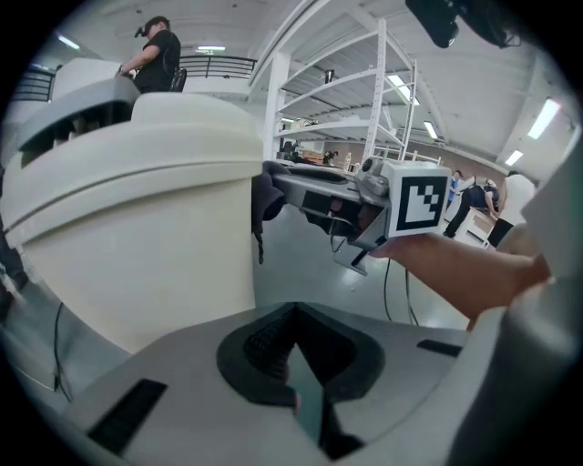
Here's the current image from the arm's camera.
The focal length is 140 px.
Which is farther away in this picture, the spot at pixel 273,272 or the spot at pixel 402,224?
The spot at pixel 273,272 is the more distant one.
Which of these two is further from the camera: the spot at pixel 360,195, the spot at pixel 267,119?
The spot at pixel 267,119, I'd say.
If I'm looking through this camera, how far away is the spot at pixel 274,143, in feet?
7.0 feet, roughly.
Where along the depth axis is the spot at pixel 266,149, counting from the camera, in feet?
About 7.3 feet from the camera.
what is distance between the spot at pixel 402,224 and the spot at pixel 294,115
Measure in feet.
About 9.0 feet.
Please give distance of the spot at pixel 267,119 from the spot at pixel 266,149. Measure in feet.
About 1.8 feet, straight-line.
